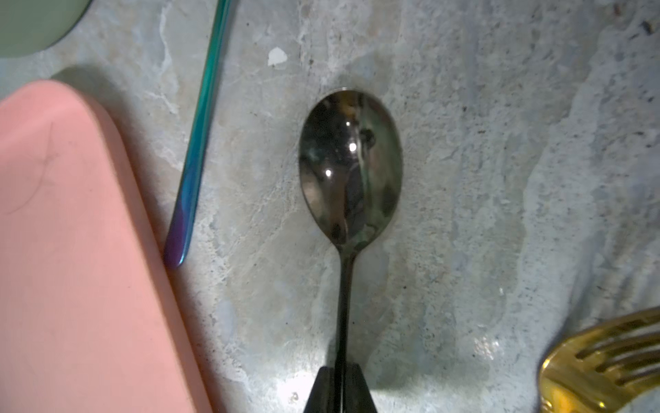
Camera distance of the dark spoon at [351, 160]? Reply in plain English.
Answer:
Judging by eye, the dark spoon at [351, 160] is 0.077 meters from the camera.
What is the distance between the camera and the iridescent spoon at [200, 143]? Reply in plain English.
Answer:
The camera sees the iridescent spoon at [200, 143] at a depth of 0.091 meters.
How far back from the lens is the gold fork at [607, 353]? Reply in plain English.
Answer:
The gold fork at [607, 353] appears at a camera distance of 0.083 meters.
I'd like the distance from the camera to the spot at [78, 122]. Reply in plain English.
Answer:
The distance from the camera to the spot at [78, 122] comes out to 0.096 meters.
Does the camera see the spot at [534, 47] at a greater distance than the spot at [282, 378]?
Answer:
No
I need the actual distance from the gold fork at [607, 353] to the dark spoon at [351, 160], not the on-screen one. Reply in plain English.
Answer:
The direct distance between the gold fork at [607, 353] and the dark spoon at [351, 160] works out to 0.112 meters.
